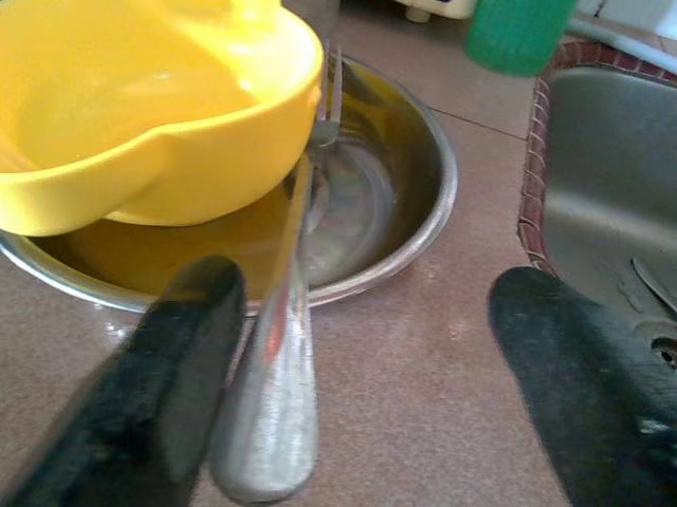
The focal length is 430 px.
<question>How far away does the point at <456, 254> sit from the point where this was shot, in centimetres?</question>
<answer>The point at <456, 254> sits about 17.8 cm away.</answer>
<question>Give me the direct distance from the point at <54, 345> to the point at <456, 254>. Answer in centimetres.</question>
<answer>roughly 14.8 cm</answer>
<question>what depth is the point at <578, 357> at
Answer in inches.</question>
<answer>Somewhere near 2.7 in.</answer>
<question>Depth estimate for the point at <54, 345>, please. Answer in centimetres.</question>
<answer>Close to 13.0 cm.</answer>
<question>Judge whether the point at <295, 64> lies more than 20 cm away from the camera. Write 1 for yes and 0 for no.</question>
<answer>0</answer>
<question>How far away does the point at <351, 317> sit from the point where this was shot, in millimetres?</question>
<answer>Looks like 151 mm.</answer>
